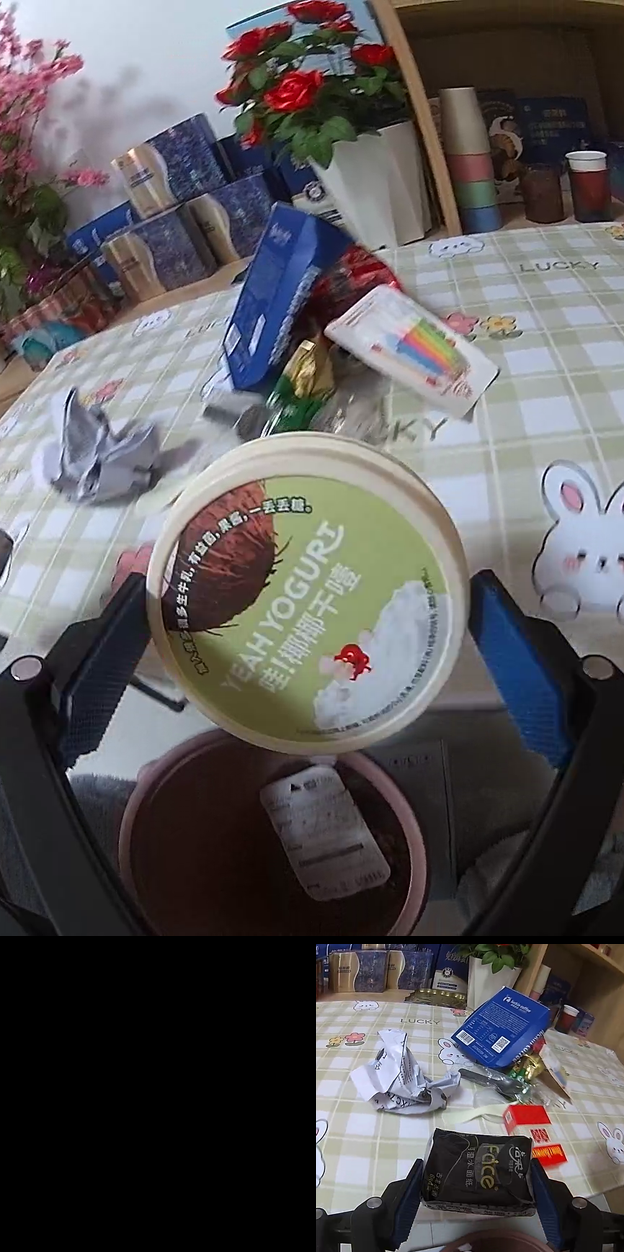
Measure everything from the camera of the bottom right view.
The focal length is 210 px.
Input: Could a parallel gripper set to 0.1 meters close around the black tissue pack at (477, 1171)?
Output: yes
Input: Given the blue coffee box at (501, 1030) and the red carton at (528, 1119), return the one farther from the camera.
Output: the blue coffee box
